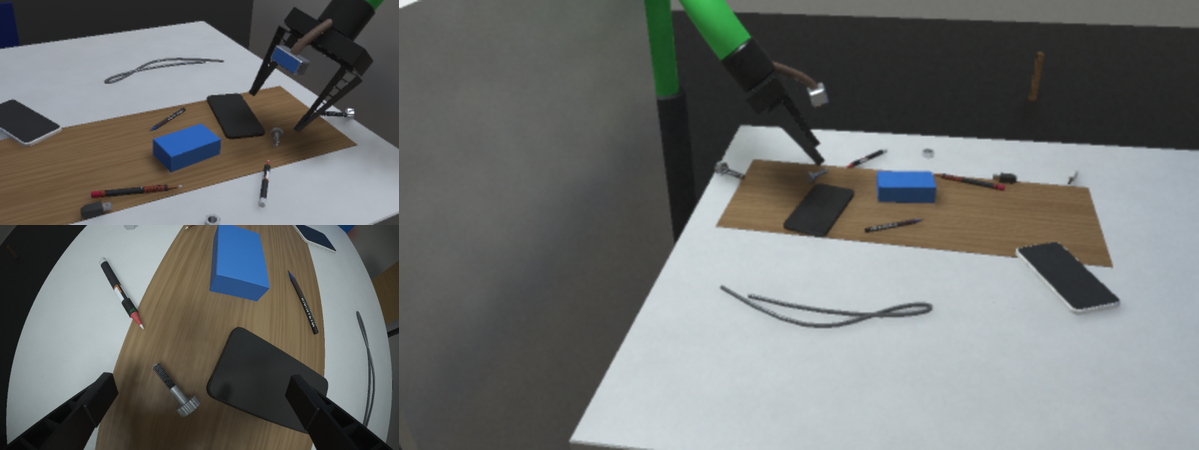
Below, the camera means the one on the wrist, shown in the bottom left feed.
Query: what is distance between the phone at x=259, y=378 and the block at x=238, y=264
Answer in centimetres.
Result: 11.2 centimetres
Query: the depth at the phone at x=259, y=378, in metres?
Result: 0.137 metres
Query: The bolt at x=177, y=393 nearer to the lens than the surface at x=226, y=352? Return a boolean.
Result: True
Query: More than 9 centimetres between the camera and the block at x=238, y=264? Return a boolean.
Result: True
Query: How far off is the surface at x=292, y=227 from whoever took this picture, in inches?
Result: 10.2 inches
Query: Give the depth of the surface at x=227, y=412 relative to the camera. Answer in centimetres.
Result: 13.2 centimetres
